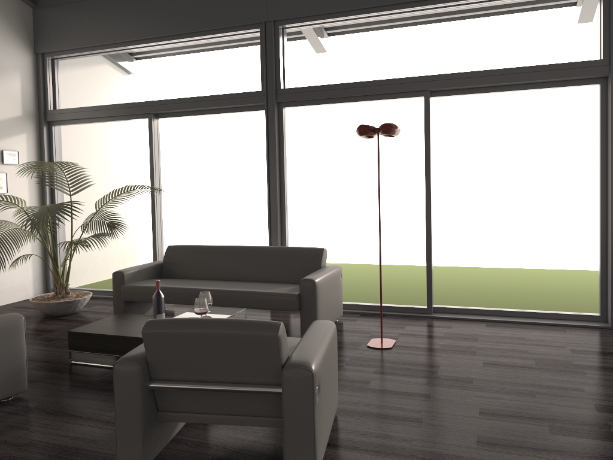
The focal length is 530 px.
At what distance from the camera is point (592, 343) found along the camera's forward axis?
14.0 feet

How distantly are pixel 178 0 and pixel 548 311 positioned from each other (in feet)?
16.7

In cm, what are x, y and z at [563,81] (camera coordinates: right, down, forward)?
(234, -117, 484)

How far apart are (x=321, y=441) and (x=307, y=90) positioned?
12.8 ft

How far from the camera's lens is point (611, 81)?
4.57 metres

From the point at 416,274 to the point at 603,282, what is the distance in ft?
10.2

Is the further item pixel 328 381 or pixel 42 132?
pixel 42 132

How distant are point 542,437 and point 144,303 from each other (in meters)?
3.92

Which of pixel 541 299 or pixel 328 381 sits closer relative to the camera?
pixel 328 381

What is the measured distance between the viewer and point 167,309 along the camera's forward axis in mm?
5832

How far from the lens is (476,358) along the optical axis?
396 centimetres

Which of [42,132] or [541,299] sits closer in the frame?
[541,299]

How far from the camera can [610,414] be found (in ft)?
9.71

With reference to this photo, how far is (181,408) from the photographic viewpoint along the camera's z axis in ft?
8.24

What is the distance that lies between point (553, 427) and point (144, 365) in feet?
7.01

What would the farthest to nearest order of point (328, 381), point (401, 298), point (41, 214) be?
point (401, 298)
point (41, 214)
point (328, 381)

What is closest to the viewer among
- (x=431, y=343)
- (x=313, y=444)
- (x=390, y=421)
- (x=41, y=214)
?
(x=313, y=444)

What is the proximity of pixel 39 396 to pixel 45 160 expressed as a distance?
4.12m

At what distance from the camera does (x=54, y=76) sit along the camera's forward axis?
683cm

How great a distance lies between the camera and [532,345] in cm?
424

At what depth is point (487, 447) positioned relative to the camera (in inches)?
103

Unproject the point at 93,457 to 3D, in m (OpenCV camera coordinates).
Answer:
(-1.05, 1.22, 2.61)

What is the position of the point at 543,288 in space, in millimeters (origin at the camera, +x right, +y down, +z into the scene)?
(2894, 969, 6468)
